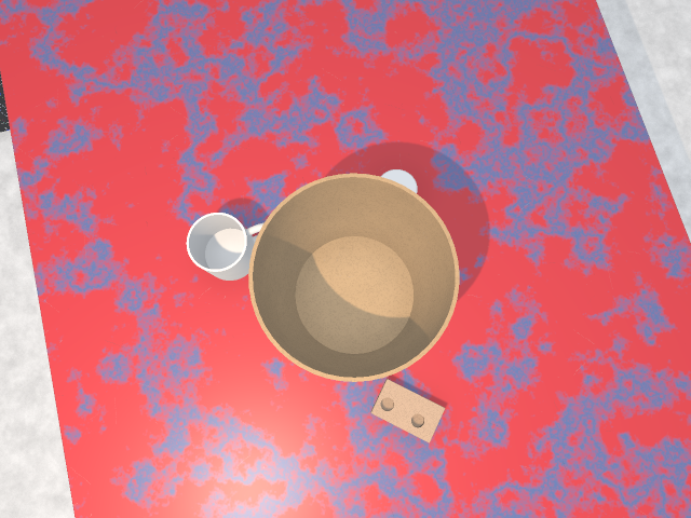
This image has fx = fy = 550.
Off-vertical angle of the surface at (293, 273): 15°
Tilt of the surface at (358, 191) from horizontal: 87°
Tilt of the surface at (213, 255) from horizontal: 0°
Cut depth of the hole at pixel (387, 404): 0.9 cm
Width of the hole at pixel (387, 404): 1.8 cm
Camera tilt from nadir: 10°
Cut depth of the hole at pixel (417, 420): 1.1 cm
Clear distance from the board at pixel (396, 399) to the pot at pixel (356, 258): 3.2 cm
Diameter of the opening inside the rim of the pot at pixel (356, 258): 22.0 cm
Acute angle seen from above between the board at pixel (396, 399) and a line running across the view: 26°
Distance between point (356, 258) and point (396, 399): 20.4 cm
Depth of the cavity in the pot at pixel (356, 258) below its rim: 18.9 cm
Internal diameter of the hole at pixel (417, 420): 1.8 cm
